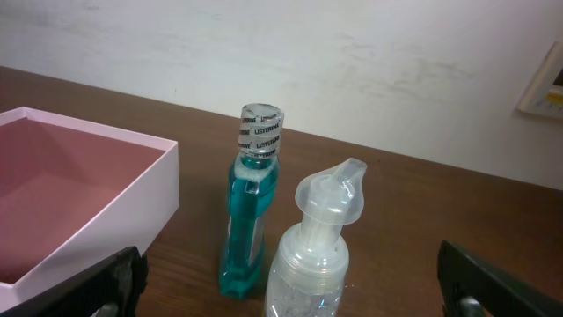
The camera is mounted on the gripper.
Q: How far to the left or right of where the gripper is pointing is the teal mouthwash bottle at x=255, y=167 (metres)? Leave out the unit. Use signs: + is right.
A: -0.018
Q: Is the teal mouthwash bottle at x=255, y=167 beyond where the jaws end up after a 0.08 m advance along their pointing direction?
A: yes
